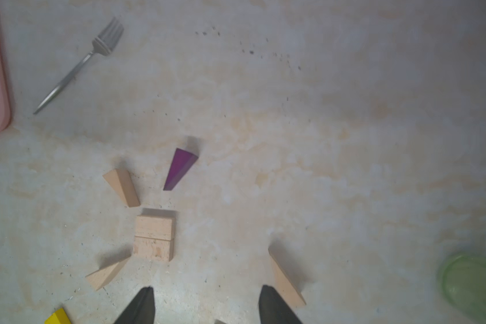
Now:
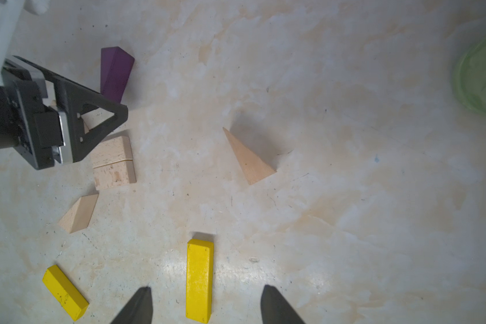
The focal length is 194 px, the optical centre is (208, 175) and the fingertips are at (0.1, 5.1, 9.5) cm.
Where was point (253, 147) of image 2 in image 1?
[285, 268]
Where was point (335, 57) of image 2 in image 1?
[362, 224]
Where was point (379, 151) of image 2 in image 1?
[380, 305]
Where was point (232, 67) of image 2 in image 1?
[282, 199]
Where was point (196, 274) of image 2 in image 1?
out of view
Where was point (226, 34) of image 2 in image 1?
[282, 173]
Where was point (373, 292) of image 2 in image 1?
out of view
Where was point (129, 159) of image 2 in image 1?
[172, 239]
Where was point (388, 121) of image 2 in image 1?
[390, 284]
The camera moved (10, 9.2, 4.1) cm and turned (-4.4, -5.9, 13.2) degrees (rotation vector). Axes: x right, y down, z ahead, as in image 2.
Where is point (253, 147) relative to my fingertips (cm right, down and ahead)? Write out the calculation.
Match in image 1: (285, 268)
Lens distortion: small, but non-square pixels can throw off triangulation
Estimated depth: about 20.7 cm
Right of the camera: about 4.8 cm
Down from the camera: about -2.8 cm
From the fingertips = (right, down, depth) - fingertips = (4.8, -2.8, 20.7) - (0.1, 5.1, 9.5) = (4.7, -7.9, 11.2) cm
Would closing now pinch that exact spot? no
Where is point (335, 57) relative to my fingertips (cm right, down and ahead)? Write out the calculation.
Match in image 1: (362, 224)
Lens distortion: small, but non-square pixels can throw off triangulation
Estimated depth: about 17.6 cm
Right of the camera: about 11.5 cm
Down from the camera: about -10.0 cm
From the fingertips = (right, down, depth) - fingertips = (11.5, -10.0, 17.6) - (0.1, 5.1, 9.5) = (11.4, -15.1, 8.1) cm
Would closing now pinch that exact spot? no
